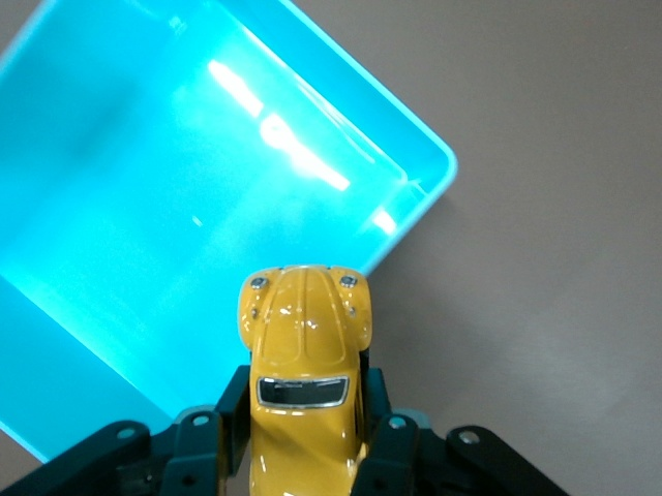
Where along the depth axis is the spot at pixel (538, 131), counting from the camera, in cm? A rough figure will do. 33 centimetres, roughly.
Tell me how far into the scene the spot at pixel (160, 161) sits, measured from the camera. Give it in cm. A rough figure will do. 34 centimetres.
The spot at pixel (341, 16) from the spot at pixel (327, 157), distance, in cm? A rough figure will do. approx 11 centimetres
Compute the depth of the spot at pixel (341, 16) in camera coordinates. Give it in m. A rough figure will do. Looks like 0.32 metres.
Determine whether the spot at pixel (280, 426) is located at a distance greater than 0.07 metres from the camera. Yes.
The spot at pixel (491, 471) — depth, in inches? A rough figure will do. It's about 4 inches away.
